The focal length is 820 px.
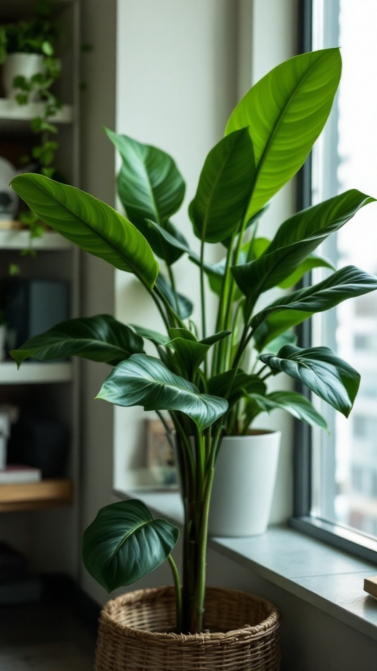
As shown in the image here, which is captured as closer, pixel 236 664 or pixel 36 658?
pixel 236 664

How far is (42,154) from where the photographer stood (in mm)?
2521

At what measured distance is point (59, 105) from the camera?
98.7 inches

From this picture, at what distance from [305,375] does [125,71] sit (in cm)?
128

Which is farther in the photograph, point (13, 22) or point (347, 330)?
point (347, 330)

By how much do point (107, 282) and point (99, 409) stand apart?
39 centimetres

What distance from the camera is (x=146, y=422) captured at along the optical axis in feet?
7.74

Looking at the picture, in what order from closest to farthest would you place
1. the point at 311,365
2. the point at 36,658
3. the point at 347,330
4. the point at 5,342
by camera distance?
the point at 311,365, the point at 36,658, the point at 5,342, the point at 347,330

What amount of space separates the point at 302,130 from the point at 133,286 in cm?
83

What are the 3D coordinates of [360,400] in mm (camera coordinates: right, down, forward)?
(786, 294, 3740)

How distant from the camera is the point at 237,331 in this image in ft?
6.84

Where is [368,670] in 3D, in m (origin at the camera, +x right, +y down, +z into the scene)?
(0.32, 0.60, 1.46)

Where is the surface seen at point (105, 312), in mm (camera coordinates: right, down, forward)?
(-243, -68, 2395)

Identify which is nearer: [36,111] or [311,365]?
[311,365]

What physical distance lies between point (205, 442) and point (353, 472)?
110 inches

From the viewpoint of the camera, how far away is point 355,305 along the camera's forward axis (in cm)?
377

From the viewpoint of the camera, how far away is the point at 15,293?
2676mm

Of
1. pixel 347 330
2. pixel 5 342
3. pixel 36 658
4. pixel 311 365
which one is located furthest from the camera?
pixel 347 330

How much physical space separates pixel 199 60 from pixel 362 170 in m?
0.56

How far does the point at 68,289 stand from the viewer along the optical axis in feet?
8.68

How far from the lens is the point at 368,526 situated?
4.42 meters

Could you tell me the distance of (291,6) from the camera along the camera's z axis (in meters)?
2.25

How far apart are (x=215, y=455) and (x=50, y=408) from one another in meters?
1.26
